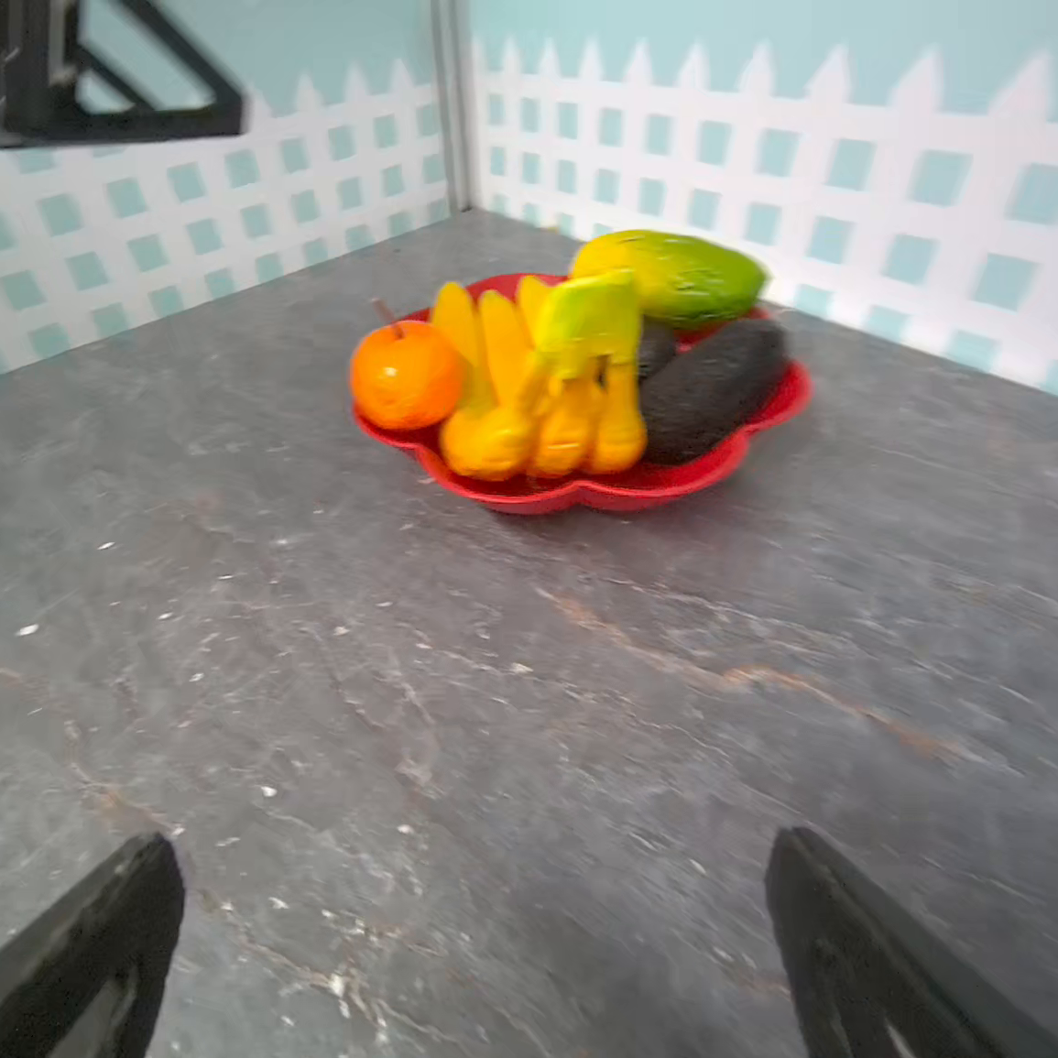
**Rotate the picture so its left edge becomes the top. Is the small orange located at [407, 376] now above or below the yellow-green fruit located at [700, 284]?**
above

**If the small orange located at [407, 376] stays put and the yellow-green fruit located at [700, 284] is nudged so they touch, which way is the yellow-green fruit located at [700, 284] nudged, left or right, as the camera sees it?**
left

